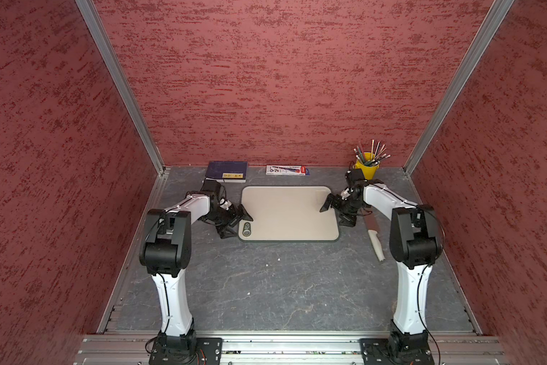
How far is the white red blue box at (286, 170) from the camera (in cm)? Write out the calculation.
Physical size ≈ 21.1 cm
Edge pixels: (264, 170), (309, 170)
Size in pixels = 309 - 264 = 45 px
Focal length ≈ 260 px
Depth = focal length · physical size / size in pixels = 260 · 21.1 / 45 = 121.9 cm
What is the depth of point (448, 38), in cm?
83.5
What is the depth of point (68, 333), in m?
0.717
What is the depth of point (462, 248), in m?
0.926
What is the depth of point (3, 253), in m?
0.541
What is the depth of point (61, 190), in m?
0.690
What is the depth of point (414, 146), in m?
1.174
